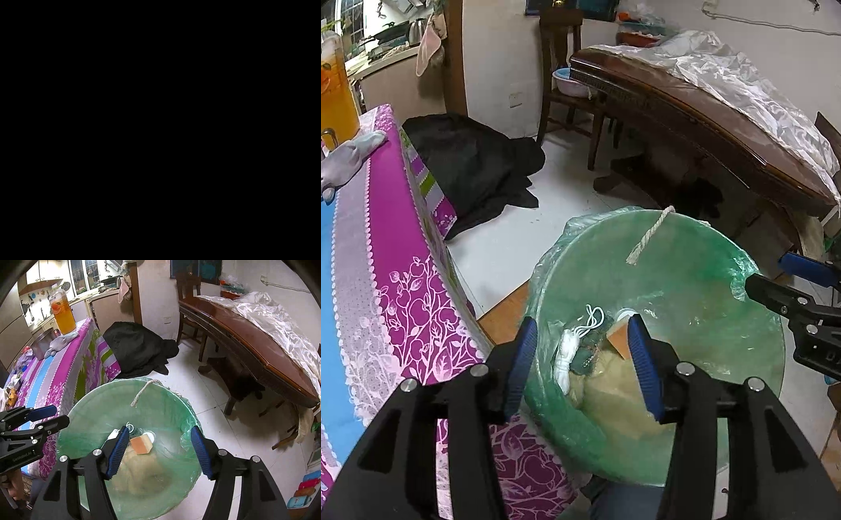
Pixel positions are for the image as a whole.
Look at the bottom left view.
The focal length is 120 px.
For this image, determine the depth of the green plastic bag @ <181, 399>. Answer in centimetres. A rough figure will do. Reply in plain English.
The green plastic bag @ <181, 399> lies at roughly 21 cm from the camera.
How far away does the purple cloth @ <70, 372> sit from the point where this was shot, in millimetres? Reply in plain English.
The purple cloth @ <70, 372> sits 284 mm from the camera.
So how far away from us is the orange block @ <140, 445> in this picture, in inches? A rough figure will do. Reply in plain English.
From the lens, the orange block @ <140, 445> is about 12 in away.
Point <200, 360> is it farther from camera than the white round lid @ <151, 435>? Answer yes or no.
yes
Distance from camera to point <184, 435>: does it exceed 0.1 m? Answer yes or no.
yes
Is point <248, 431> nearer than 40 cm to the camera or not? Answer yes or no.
no
